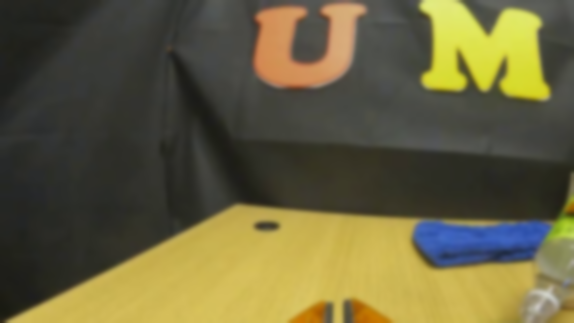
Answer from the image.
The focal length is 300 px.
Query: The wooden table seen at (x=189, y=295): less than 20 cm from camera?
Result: No
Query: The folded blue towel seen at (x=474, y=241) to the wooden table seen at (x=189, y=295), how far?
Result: 41.9 cm
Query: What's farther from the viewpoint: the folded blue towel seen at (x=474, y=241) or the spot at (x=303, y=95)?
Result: The spot at (x=303, y=95)
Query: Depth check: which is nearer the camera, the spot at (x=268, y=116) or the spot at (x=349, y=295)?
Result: The spot at (x=349, y=295)
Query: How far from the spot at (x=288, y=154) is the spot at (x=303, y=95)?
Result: 17.0 cm
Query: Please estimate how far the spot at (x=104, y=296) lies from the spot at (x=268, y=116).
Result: 58.9 cm
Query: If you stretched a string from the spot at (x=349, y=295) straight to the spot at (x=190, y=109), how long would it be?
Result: 71.9 cm
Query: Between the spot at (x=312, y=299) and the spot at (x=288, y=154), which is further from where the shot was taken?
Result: The spot at (x=288, y=154)
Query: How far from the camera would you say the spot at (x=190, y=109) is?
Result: 82.2 cm
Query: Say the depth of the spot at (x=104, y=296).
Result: 27.1 cm
